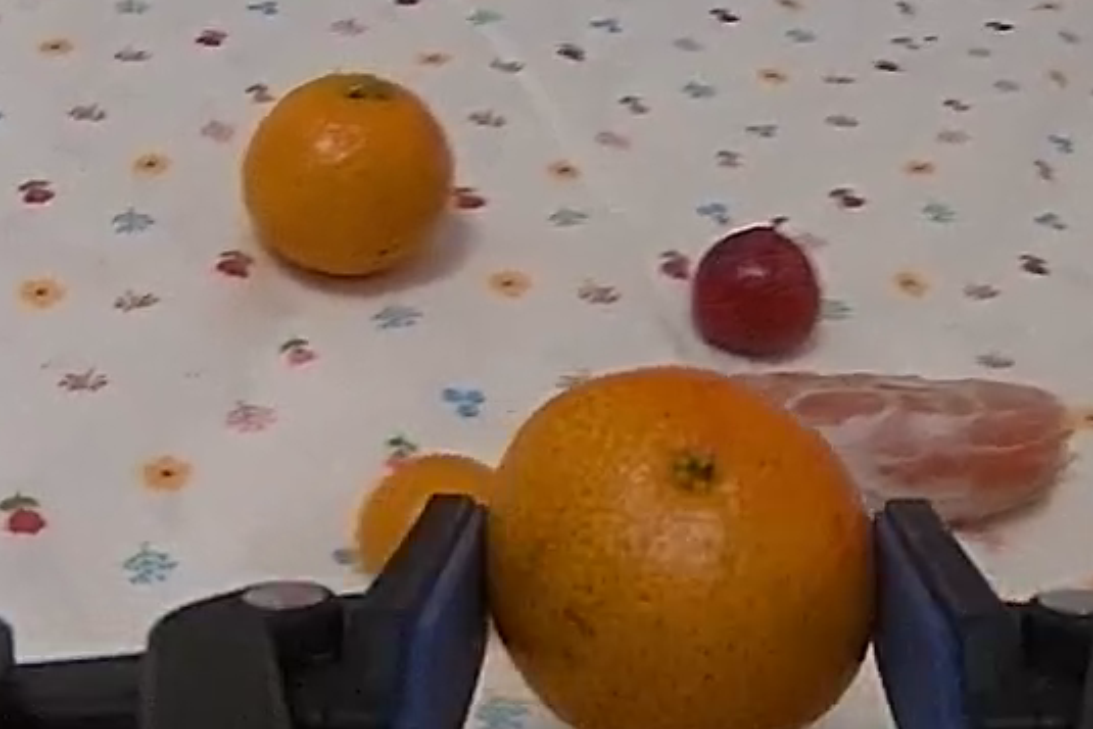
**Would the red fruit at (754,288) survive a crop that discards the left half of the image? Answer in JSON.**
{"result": "yes"}

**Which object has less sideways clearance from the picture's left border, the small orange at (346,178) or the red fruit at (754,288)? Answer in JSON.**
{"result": "the small orange"}

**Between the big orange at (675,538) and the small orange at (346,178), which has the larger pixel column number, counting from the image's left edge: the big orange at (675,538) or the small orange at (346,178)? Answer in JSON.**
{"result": "the big orange"}

